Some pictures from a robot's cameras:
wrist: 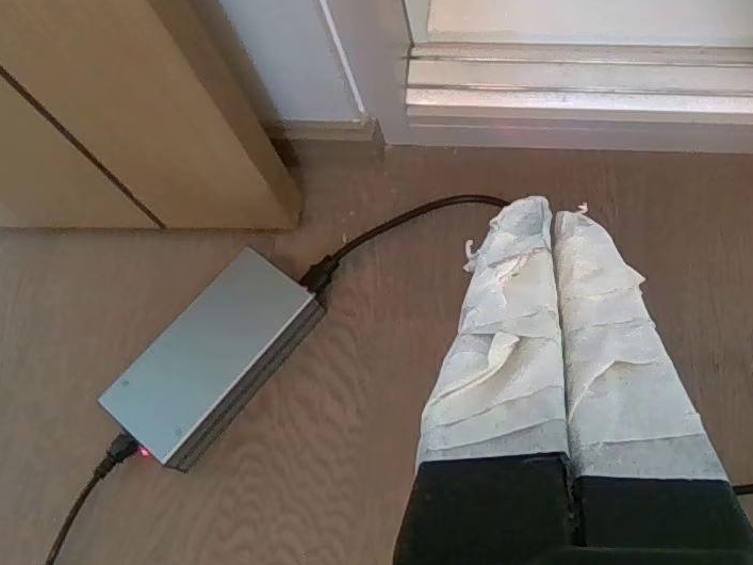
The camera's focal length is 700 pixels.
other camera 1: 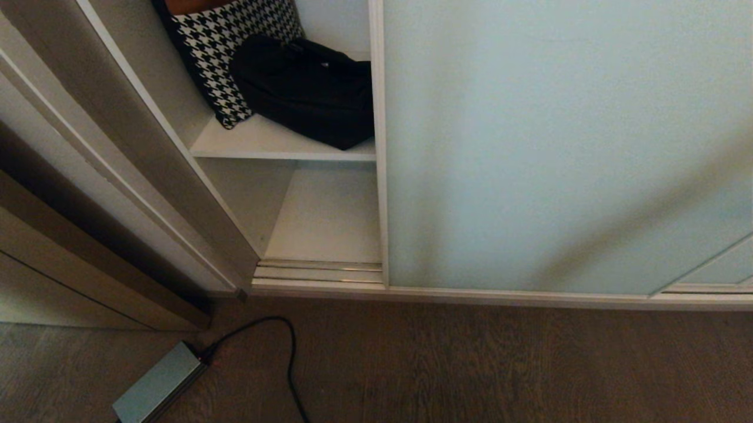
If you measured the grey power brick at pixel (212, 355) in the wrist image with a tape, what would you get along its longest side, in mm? 211
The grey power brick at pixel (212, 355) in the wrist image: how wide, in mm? 109
